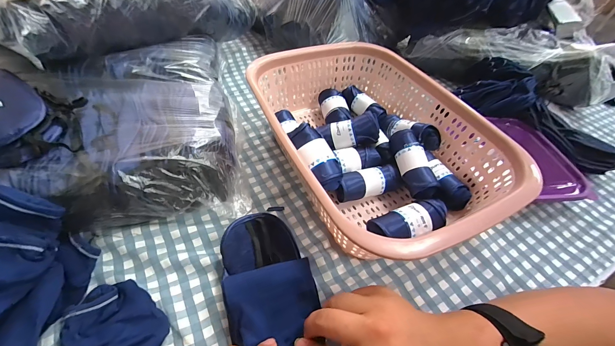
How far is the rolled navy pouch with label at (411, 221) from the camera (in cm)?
34.1
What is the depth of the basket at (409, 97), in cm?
40.2
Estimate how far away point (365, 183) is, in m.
0.371
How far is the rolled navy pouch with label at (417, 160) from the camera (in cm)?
38.3
